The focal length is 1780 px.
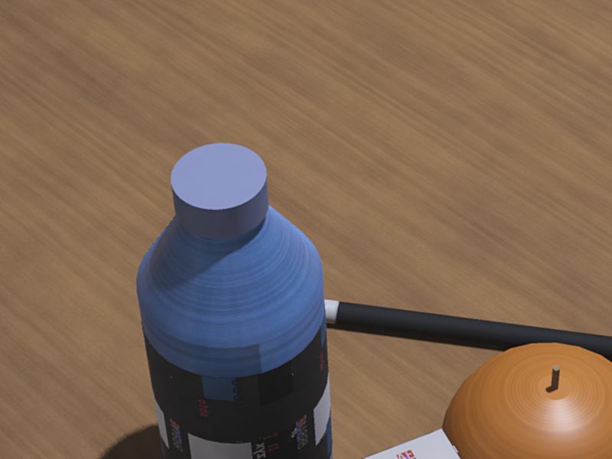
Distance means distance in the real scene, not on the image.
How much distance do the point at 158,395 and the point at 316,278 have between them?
72 mm

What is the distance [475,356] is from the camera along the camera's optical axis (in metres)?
0.699

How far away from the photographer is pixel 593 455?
0.585 meters

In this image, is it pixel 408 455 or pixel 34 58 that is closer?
pixel 408 455

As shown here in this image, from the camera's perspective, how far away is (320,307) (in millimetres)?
589

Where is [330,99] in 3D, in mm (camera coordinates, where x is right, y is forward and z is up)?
(11, 809, 59)

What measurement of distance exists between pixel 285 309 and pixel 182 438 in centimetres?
7.2

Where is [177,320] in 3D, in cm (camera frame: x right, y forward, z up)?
(-4.1, 57.1, -2.9)

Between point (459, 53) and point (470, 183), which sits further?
point (459, 53)

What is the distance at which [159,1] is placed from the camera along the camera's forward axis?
0.865 m

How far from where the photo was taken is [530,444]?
1.924ft

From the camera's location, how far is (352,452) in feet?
2.193

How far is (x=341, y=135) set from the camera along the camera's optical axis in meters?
0.792

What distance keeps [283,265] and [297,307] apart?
15 mm

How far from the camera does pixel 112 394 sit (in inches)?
27.29

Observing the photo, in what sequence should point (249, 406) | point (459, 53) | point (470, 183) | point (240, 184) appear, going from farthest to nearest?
1. point (459, 53)
2. point (470, 183)
3. point (249, 406)
4. point (240, 184)

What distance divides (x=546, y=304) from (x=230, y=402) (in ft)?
0.586
